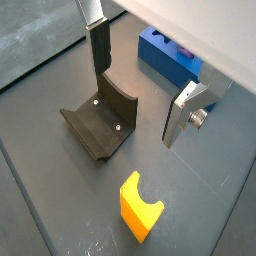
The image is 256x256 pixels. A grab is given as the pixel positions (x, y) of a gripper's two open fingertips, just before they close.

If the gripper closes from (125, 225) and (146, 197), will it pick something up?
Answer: Yes

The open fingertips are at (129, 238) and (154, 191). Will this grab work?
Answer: Yes

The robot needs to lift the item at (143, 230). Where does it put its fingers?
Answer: [[125, 226], [146, 196]]

